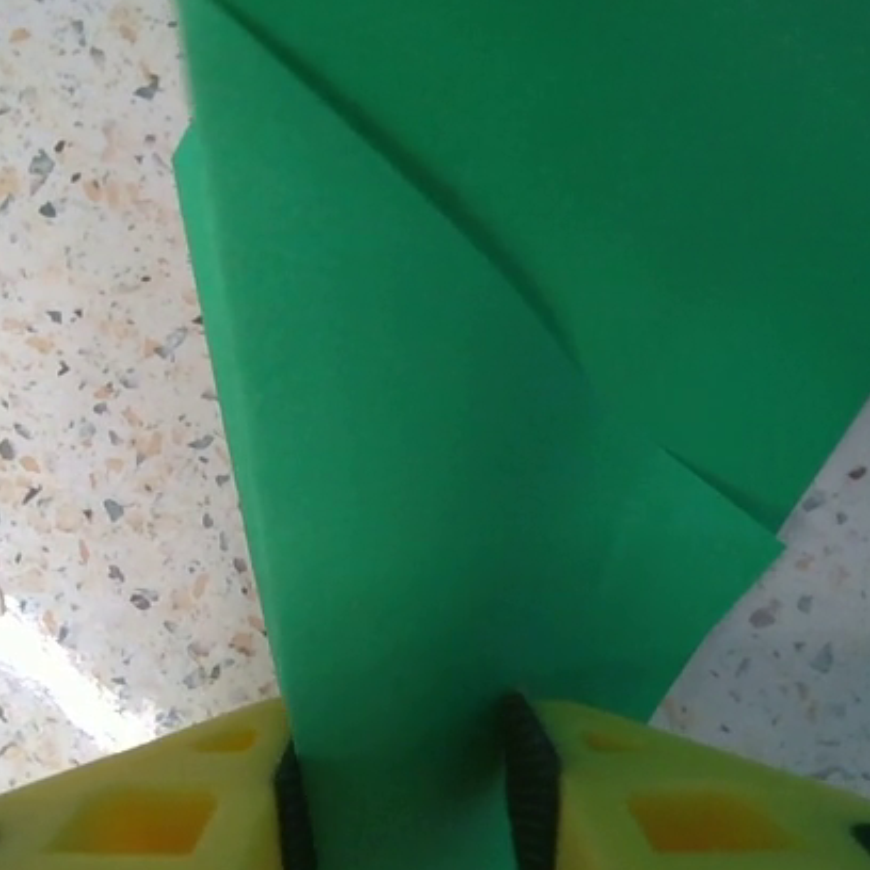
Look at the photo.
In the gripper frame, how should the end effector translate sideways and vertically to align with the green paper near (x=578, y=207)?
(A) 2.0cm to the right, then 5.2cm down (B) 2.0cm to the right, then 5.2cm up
(B)
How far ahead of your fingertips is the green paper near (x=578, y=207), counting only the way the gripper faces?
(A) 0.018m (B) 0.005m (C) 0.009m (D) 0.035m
(D)
